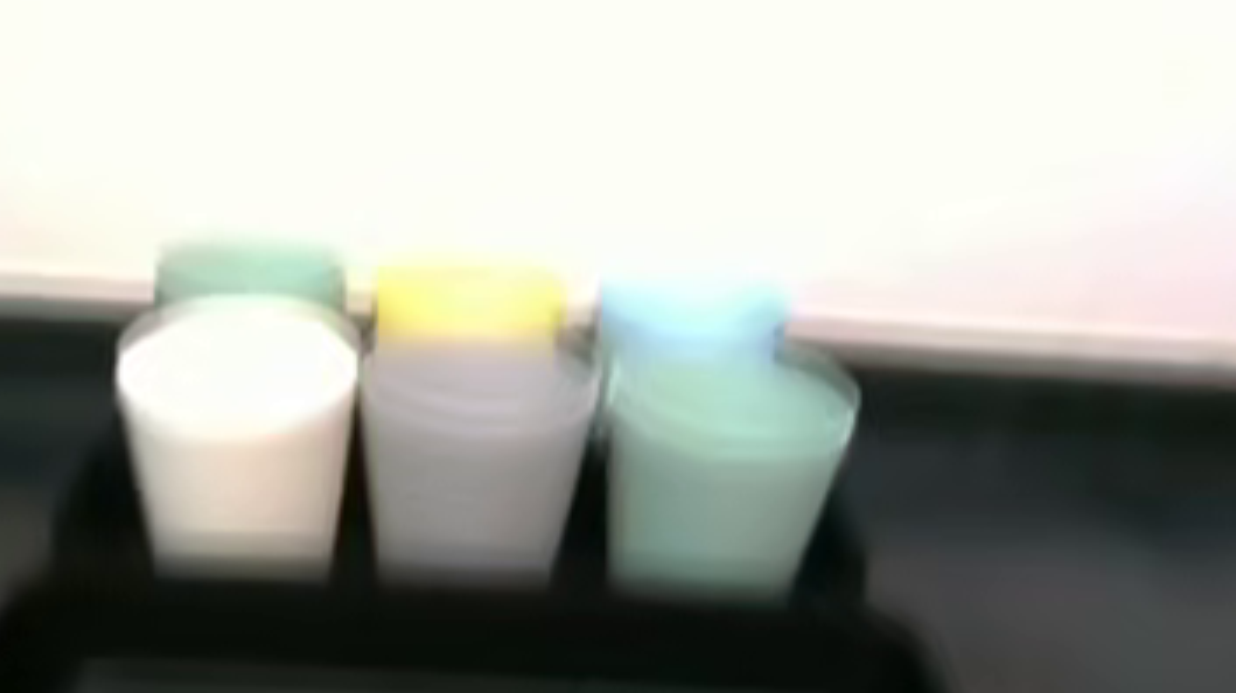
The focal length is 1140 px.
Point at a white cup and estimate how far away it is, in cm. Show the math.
Pixel: (236, 365)
Edges: (127, 435), (348, 435)
Apparent size = 348 − 127 = 221 px
Physical size ≈ 6.6 cm
Depth = focal length × physical size / apparent size = 1140 × 6.6 / 221 = 34.0 cm
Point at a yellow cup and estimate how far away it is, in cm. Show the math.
Pixel: (439, 302)
Edges: (375, 299), (564, 303)
Apparent size = √((564 − 375)² + (303 − 299)²) = 189 px
Physical size ≈ 7.2 cm
Depth = focal length × physical size / apparent size = 1140 × 7.2 / 189 = 43.4 cm
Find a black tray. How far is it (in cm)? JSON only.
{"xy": [96, 519], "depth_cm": 39.1}
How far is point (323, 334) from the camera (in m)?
0.375
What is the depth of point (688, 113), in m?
0.463
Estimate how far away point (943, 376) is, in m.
0.499
